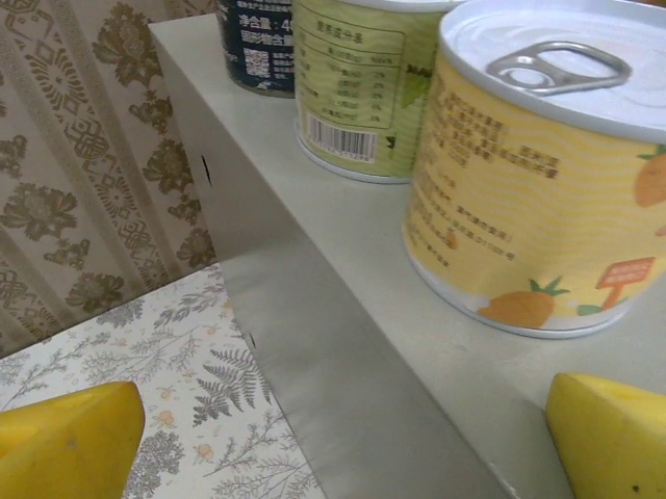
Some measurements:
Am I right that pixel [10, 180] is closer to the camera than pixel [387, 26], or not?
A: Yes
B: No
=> B: No
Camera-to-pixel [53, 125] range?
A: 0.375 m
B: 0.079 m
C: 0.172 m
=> A: 0.375 m
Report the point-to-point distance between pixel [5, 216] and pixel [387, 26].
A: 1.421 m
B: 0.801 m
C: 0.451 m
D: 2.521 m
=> C: 0.451 m
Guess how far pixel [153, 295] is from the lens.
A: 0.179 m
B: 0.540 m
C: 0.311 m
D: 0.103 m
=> B: 0.540 m
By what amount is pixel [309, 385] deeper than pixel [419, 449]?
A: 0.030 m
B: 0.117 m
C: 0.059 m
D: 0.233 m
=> B: 0.117 m
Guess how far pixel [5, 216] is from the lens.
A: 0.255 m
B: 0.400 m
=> B: 0.400 m
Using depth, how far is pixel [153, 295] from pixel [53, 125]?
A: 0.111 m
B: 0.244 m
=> B: 0.244 m
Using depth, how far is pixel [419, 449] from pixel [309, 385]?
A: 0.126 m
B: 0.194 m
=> A: 0.126 m
